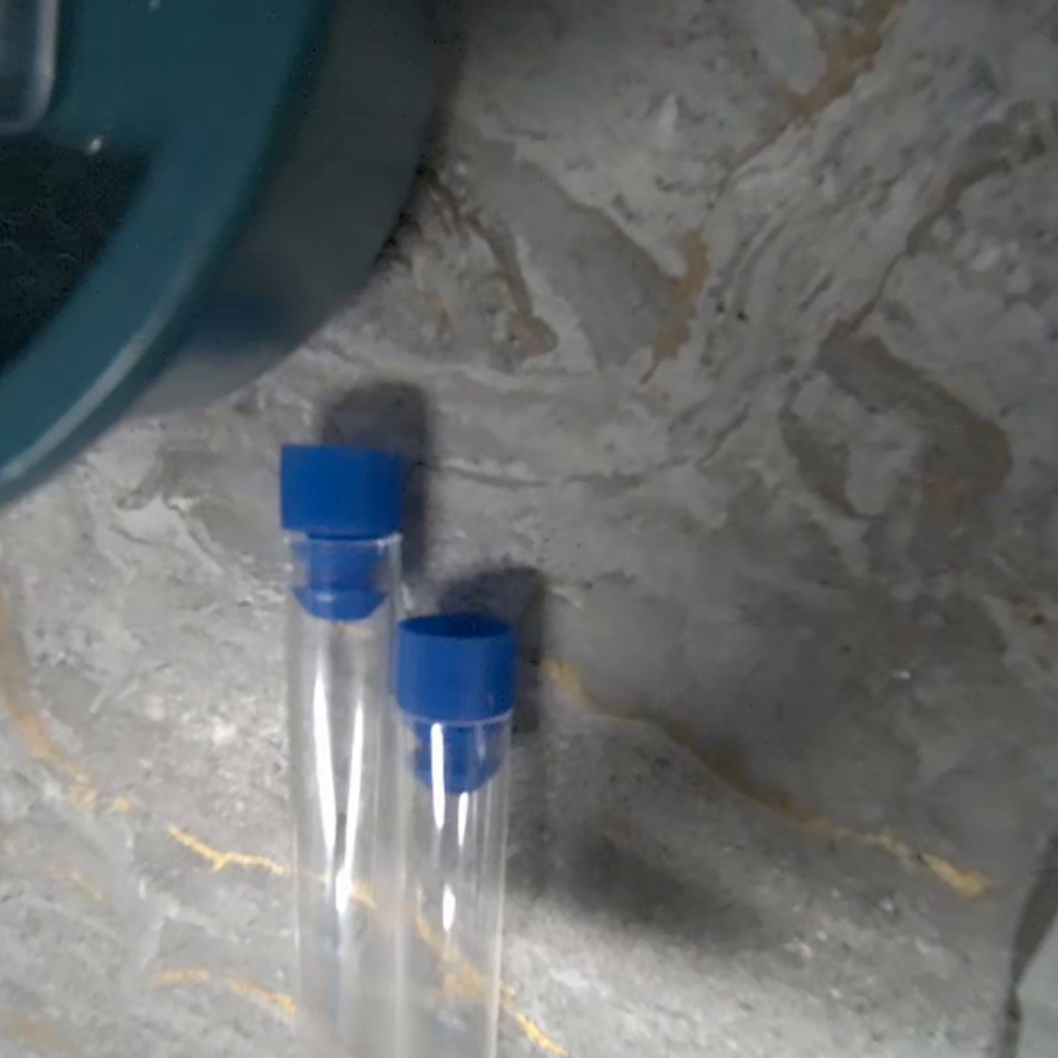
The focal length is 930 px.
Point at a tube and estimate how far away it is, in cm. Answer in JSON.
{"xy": [342, 488], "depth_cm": 11.2}
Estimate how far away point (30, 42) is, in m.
0.116
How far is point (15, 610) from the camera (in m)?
0.140
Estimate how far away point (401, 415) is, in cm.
12.2
